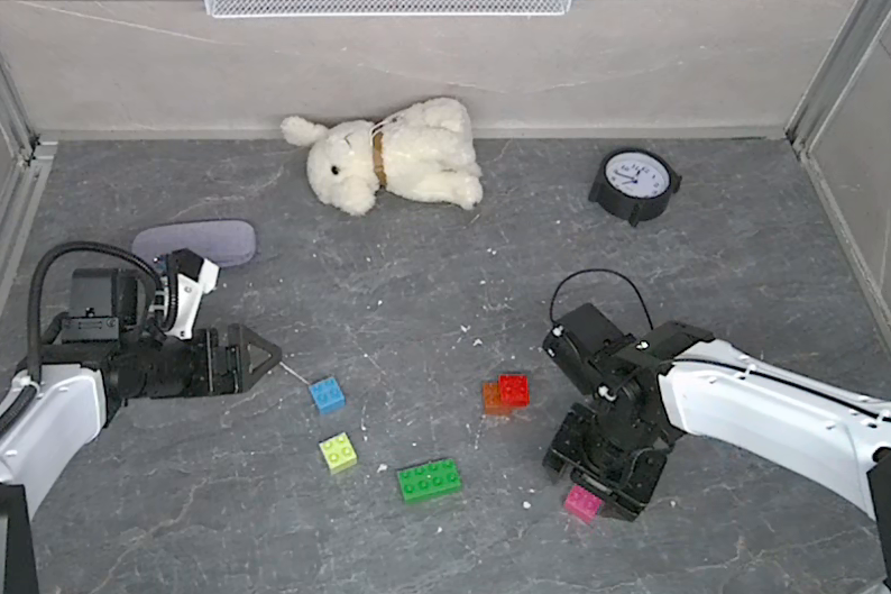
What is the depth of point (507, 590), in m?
0.830
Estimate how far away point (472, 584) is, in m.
0.833
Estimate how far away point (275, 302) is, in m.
1.050
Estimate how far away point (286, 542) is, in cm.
85.5
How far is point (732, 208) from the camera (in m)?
1.148
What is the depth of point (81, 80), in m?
1.199
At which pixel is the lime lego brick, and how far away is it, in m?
(339, 451), 0.901 m
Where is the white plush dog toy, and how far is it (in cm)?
(423, 146), 107.7 cm
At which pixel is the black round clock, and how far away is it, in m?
(633, 185), 1.132 m
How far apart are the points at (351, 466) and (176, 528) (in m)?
0.196
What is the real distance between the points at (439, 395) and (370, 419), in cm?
8.7
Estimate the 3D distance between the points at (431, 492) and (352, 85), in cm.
58.7
